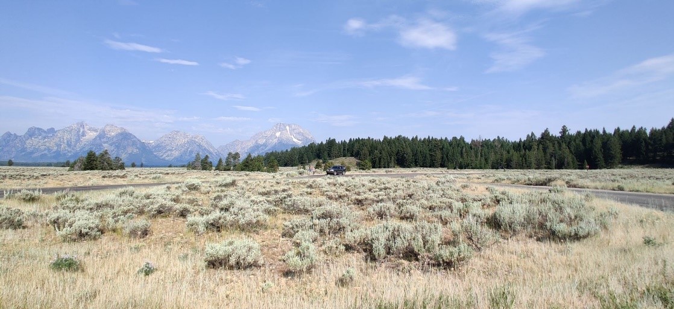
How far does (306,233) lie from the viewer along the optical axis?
7.73m

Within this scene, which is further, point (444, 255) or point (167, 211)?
point (167, 211)

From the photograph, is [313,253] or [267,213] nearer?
[313,253]

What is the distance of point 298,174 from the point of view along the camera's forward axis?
41.9 m

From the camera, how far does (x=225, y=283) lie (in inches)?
200

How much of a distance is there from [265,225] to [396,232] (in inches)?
176

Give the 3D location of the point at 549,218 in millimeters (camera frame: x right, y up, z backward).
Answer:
(6425, -1941, -8547)

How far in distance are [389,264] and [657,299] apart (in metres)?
3.99

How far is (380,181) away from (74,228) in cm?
1867

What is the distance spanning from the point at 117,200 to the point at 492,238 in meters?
14.0

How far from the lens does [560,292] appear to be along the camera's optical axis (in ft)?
13.4

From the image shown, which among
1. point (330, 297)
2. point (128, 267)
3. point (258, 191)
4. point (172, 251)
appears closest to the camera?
point (330, 297)

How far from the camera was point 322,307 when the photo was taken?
3.83 meters

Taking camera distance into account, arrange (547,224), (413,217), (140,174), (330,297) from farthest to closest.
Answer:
(140,174) > (413,217) > (547,224) > (330,297)

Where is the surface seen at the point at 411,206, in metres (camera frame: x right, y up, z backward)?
(2.87, -1.99, -10.89)

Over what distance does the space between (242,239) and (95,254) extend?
3132mm

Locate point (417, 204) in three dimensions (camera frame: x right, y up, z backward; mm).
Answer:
(3299, -2063, -11586)

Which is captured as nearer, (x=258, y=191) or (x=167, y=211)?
(x=167, y=211)

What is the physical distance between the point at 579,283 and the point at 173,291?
245 inches

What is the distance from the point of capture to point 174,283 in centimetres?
479

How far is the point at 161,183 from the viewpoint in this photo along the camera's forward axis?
25.7m

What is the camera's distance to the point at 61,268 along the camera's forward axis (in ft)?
16.4

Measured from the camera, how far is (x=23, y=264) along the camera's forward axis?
5191 mm
